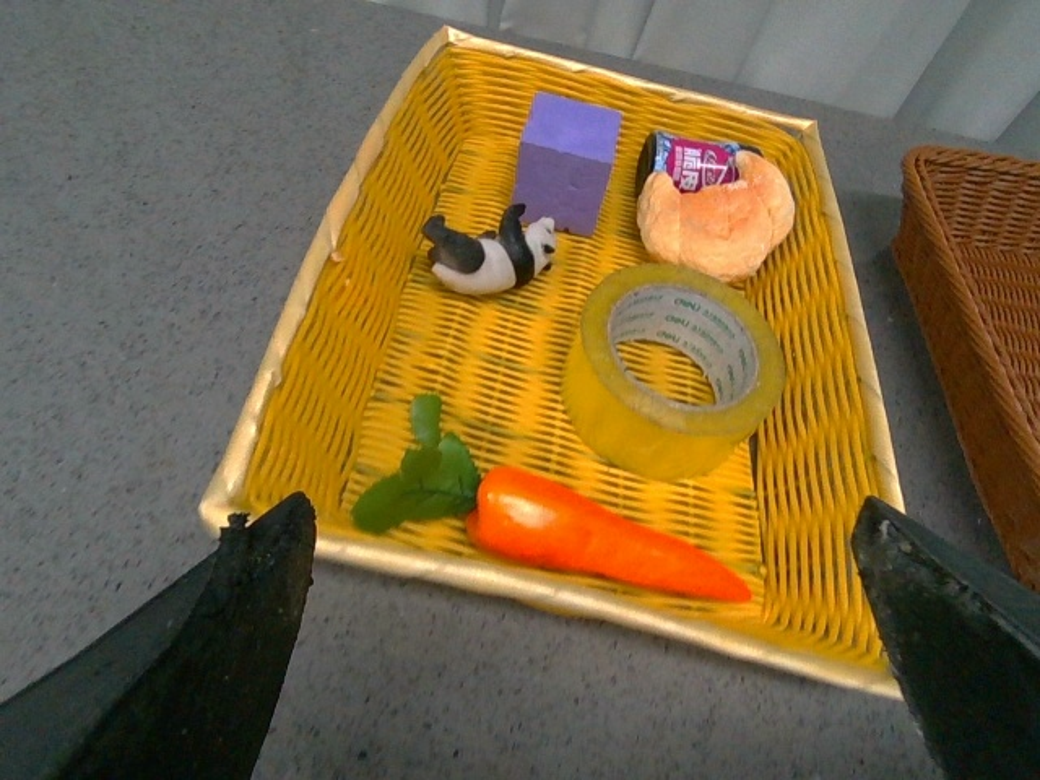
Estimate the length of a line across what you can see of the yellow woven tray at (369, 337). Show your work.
Physical size: about 28.2 cm
Edges: (300, 271), (882, 415)
Size in pixels = sqrt((882 - 300)^2 + (415 - 271)^2) = 600 px
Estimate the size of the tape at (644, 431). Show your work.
Physical size: about 9.9 cm
Edges: (578, 334), (766, 415)
Size in pixels = sqrt((766 - 578)^2 + (415 - 334)^2) = 205 px
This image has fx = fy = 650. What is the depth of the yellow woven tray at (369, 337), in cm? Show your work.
Distance = focal length * physical size / size in pixels = 650 * 28.2 / 600 = 30.6 cm
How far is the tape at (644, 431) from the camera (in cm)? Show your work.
Distance = focal length * physical size / size in pixels = 650 * 9.9 / 205 = 31.4 cm
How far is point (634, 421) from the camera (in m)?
0.30
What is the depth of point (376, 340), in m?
0.34
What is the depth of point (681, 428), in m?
0.30
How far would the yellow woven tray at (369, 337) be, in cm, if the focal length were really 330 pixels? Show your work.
Distance = focal length * physical size / size in pixels = 330 * 28.2 / 600 = 15.5 cm
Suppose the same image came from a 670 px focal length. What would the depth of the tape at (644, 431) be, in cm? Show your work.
Distance = focal length * physical size / size in pixels = 670 * 9.9 / 205 = 32.4 cm
